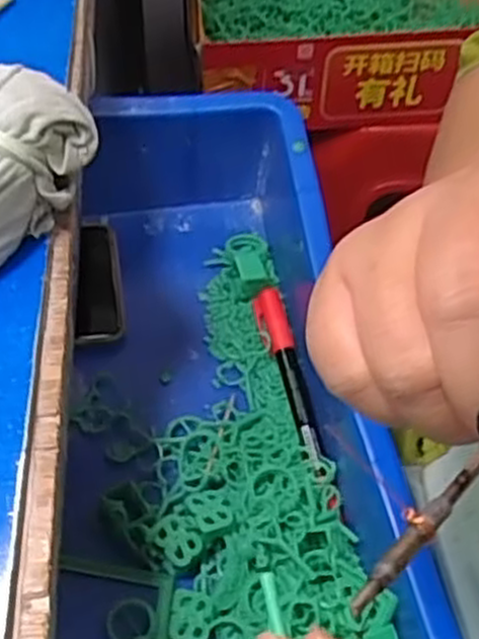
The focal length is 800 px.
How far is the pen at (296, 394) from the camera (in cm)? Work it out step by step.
Opposite edges: (262, 289), (320, 481)
True size across the view ≈ 10.5 cm
Size in pixels = √((320 − 262)² + (481 − 289)²) = 201 px
Distance from the camera = focal length × true size ÷ size in pixels = 800 × 10.5 ÷ 201 = 41.8 cm
